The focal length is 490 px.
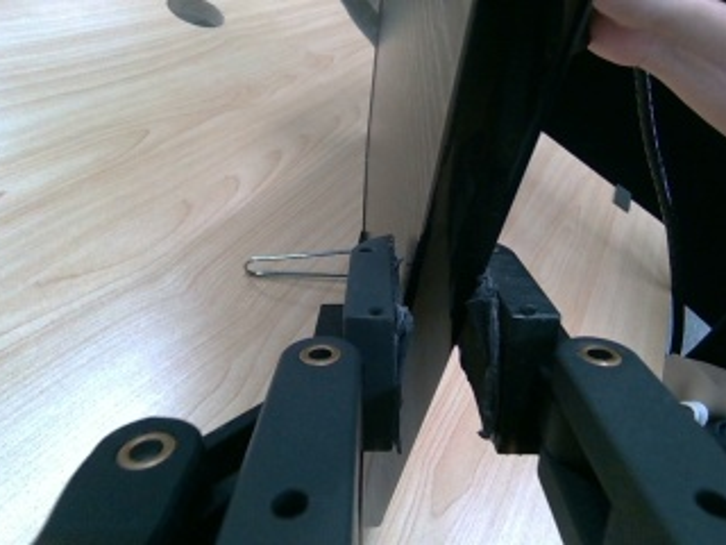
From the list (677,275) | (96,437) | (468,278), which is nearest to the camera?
(468,278)

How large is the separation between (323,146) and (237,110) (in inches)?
2.81

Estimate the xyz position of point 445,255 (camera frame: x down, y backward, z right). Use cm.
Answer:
(-0.3, -8.4, 1.4)

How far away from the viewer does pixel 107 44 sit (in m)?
0.370

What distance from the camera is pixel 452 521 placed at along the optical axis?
0.255 metres

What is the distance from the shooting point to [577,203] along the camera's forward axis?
516 millimetres

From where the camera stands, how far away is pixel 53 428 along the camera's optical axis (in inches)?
8.36

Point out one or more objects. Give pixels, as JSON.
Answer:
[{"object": "board", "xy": [432, 171]}]

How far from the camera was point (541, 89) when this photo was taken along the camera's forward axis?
6.5cm

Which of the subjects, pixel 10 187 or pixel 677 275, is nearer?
pixel 10 187

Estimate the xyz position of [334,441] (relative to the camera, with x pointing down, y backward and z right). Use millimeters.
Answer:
(20, -58, -3)

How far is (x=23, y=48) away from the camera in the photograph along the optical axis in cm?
33.4

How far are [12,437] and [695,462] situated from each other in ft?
0.788

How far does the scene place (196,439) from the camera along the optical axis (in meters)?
0.062

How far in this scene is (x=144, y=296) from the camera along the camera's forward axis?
263 mm

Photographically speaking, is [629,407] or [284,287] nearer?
[629,407]

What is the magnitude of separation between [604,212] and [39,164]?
509mm

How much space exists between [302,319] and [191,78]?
22.2 cm
